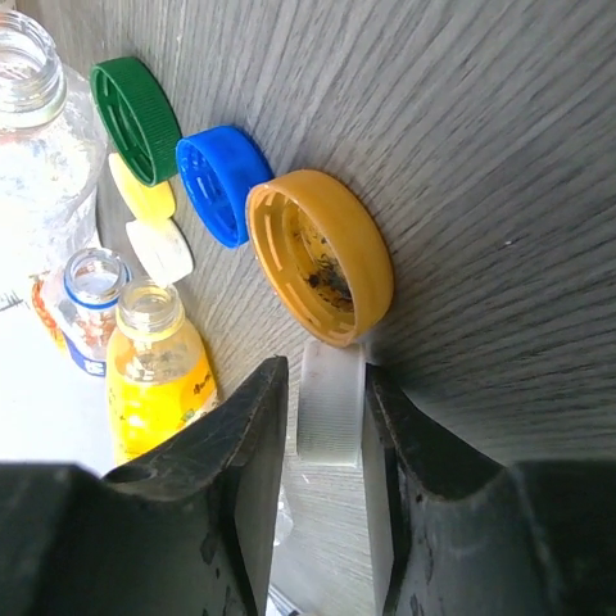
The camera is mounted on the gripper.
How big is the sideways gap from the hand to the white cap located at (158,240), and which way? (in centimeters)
That's 6.8 cm left.
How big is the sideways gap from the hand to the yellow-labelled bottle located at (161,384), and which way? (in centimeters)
That's 8.3 cm left.
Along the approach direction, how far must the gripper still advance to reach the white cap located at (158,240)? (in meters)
About 0.081 m.
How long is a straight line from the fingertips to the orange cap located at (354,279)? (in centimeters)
Close to 4.5 cm.
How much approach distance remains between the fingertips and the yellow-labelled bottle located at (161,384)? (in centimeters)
Approx. 6.5 cm.
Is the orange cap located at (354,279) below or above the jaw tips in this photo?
In the photo, the orange cap located at (354,279) is above the jaw tips.
